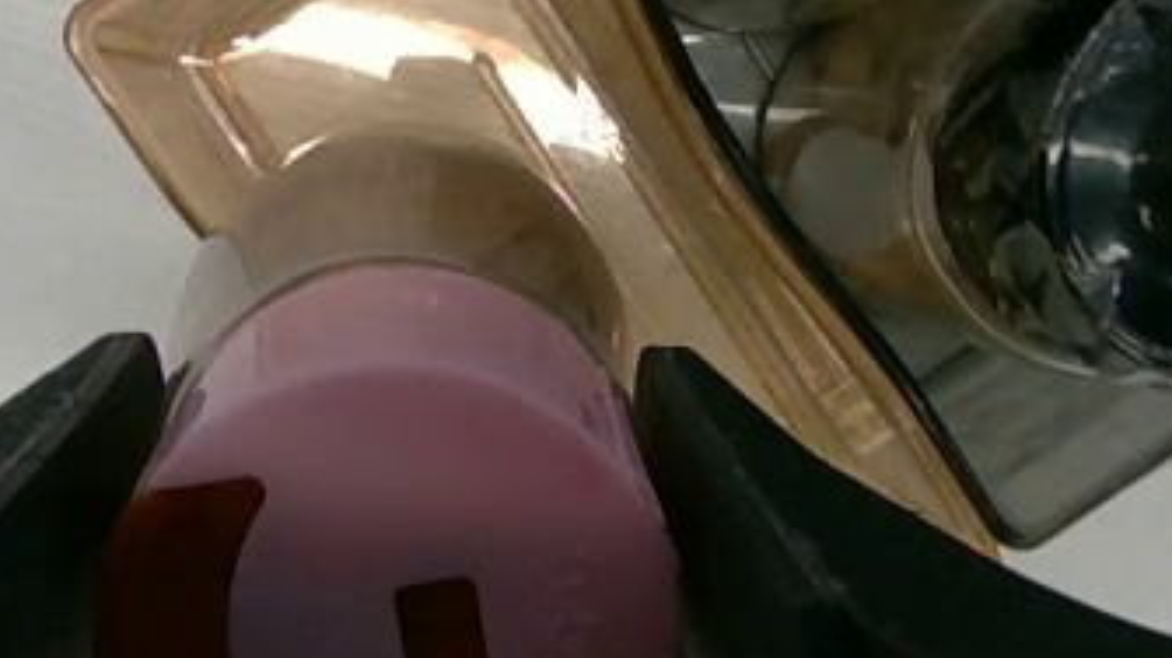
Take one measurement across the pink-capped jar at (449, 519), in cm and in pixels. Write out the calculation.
Real size ≈ 4.2 cm
Endpoints: (124, 519), (659, 519)
Size in pixels = 659 − 124 = 535 px
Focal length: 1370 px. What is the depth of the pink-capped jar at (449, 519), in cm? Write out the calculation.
Distance = focal length × real size ÷ size in pixels = 1370 × 4.2 ÷ 535 = 10.8 cm
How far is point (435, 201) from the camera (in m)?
0.148
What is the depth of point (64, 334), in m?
0.281
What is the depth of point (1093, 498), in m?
0.223
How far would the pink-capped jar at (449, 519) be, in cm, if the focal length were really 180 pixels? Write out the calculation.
Distance = focal length × real size ÷ size in pixels = 180 × 4.2 ÷ 535 = 1.4 cm
